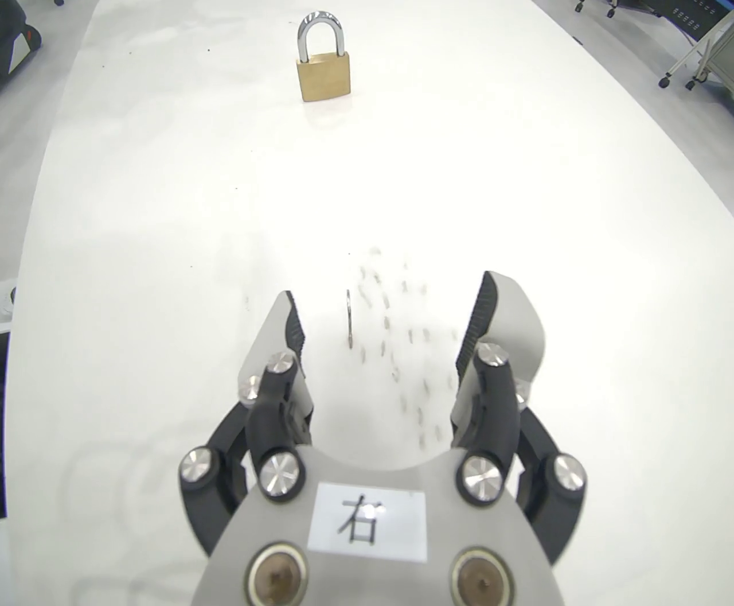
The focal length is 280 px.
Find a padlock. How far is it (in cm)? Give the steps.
Position in the image: (324, 76)
Opposite edges: (298, 57), (348, 54)
Span in the image = sqrt((348 - 298)^2 + (57 - 54)^2) = 50 px
Real span ≈ 4.2 cm
Depth = focal length * real span / span in the image = 280 * 4.2 / 50 = 23.5 cm
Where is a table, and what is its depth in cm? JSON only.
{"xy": [143, 173], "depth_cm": 21.0}
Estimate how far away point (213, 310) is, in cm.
16.8
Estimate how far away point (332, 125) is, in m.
0.236
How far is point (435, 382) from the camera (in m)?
0.156
